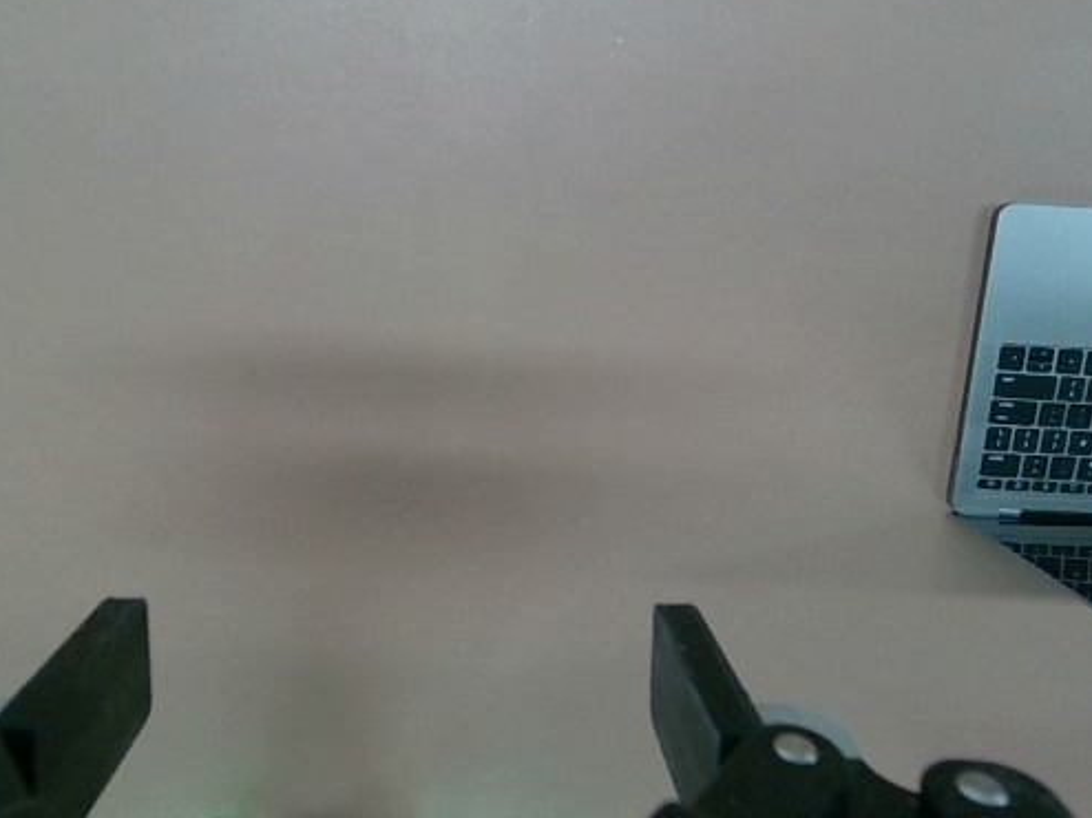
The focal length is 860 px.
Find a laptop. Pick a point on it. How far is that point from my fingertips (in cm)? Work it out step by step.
Where the fingertips would meet: at (404, 621), depth ~ 16.4 cm
Laptop: at (1057, 432), depth ~ 56.6 cm
Forward = object depth - fingertip depth = 56.6 - 16.4 = 40.2 cm
Right of the fingertips ~ 41.1 cm
Down from the fingertips ~ 2.8 cm
Straight-line distance = sqrt(forward**2 + right**2 + down**2) = sqrt(40.2**2 + 41.1**2 + 2.8**2) = 57.6 cm
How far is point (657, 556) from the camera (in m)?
0.584
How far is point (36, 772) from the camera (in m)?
0.112
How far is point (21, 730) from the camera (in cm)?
11.3
